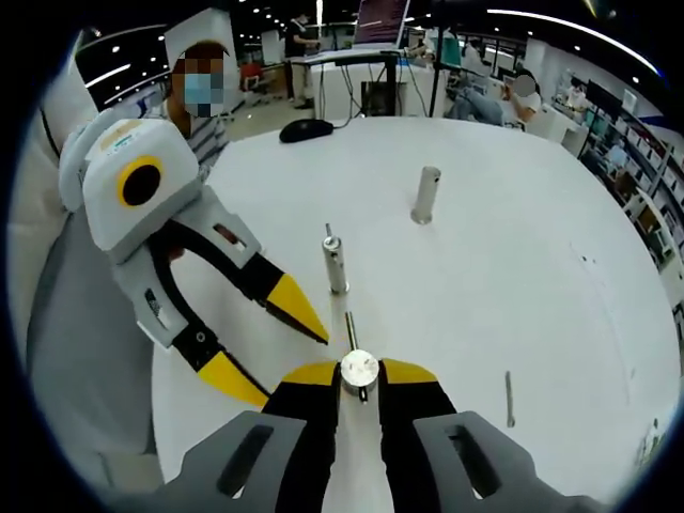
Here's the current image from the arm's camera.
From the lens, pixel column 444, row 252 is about 0.222 m away.
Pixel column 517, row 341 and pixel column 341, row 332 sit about 0.164 m from each other.
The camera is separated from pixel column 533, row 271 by 0.203 m.
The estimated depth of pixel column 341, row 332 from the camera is 0.178 m.
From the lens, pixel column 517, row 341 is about 0.160 m away.
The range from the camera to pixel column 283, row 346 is 0.170 m.
